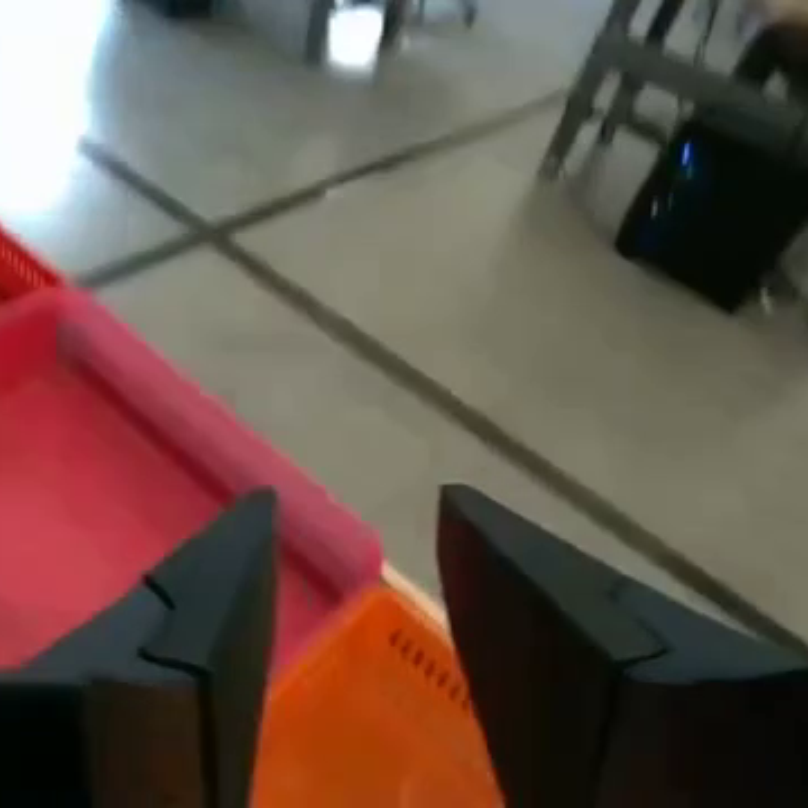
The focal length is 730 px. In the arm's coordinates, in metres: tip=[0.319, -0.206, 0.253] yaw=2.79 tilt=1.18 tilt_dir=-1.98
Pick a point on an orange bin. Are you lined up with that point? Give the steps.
Orange bin: at (362, 672)
Spot straight below the gripper: below the picture
Gap right in the picture ≈ 0.056 m
Gap up in the picture ≈ 0.104 m
Picture right, in the arm's axes = (cos(yaw), sin(yaw)) = (cos(2.79), sin(2.79)) = (-0.939, 0.344)
Picture up, in the arm's axes = (-sin(yaw), cos(yaw)) = (-0.344, -0.939)
Move = gap right × picture right + gap up × picture up = 0.056 × (-0.939, 0.344) + 0.104 × (-0.344, -0.939) = (-0.088, -0.078) m
Goal = tip + move = (0.319, -0.206) + (-0.088, -0.078) = (0.231, -0.284) m
Distance to move = √((-0.088)² + (-0.078)²) = 0.118 m
Lined up (within 0.02 m)? 0.118 ≥ 0.02, so no
